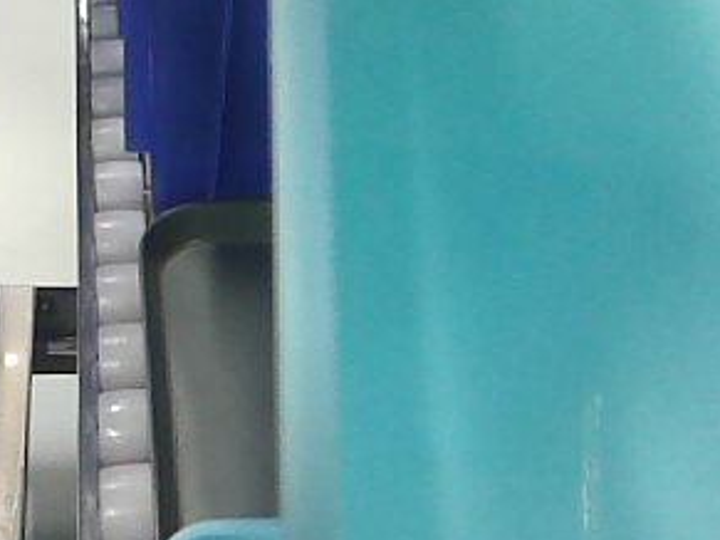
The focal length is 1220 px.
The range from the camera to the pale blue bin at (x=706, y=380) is 21.8 centimeters.
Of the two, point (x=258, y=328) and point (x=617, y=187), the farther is point (x=258, y=328).
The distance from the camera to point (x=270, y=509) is 44.0 centimeters.
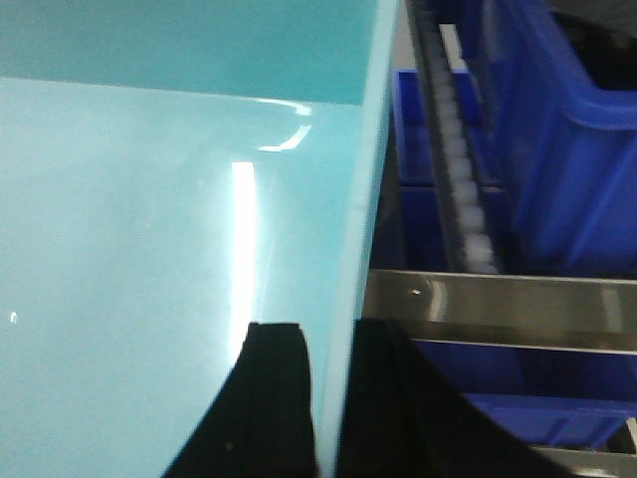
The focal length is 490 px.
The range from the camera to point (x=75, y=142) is 22.8 centimeters.
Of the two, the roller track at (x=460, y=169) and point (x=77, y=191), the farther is the roller track at (x=460, y=169).
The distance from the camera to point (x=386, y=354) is 9.6 centimeters.
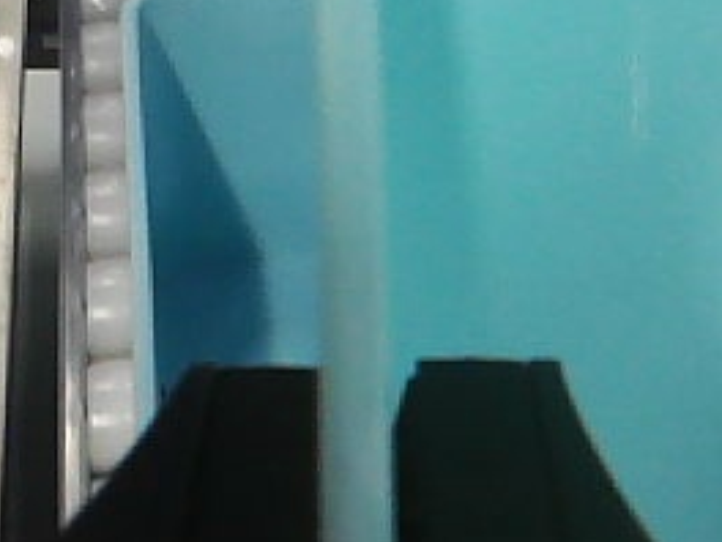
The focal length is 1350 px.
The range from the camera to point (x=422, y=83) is 20.7 centimeters.
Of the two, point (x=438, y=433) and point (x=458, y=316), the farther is point (x=458, y=316).
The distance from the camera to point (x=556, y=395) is 10.7 centimeters.
